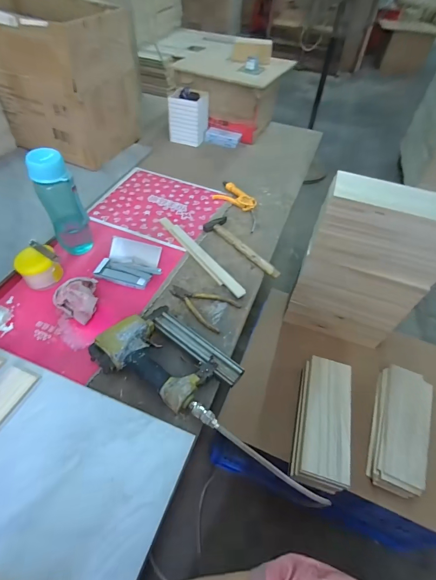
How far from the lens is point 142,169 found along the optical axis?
1017 millimetres

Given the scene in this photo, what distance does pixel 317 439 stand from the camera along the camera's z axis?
2.267ft

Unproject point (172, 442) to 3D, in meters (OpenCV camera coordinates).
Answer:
(-0.070, 0.237, 0.485)

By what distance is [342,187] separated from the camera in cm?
62.3

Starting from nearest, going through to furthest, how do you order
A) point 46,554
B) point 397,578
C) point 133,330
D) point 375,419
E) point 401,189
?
point 46,554 → point 133,330 → point 401,189 → point 375,419 → point 397,578

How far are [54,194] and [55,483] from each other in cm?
51.3

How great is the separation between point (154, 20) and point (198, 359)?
93.92 inches

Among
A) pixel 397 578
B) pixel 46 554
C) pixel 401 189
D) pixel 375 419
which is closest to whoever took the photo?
pixel 46 554

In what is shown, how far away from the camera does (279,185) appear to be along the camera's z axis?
984 millimetres

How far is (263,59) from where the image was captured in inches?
42.97

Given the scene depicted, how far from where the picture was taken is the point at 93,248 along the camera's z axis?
776 mm

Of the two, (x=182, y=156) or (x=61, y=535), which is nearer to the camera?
(x=61, y=535)

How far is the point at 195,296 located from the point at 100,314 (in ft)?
0.653

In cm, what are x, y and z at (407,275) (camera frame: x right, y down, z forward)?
(43.0, -3.3, 70.9)

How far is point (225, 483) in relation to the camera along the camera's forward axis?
1.016 metres

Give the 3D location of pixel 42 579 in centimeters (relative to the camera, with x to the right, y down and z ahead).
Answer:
(-20.6, 34.1, 36.7)

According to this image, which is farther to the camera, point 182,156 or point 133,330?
point 182,156

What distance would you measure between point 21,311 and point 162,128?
89.0 centimetres

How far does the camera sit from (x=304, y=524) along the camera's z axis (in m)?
0.953

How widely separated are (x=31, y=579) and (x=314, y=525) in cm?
85.7

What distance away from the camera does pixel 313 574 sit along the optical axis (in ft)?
0.977

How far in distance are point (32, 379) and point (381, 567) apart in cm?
126.0

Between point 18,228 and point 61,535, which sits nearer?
point 61,535
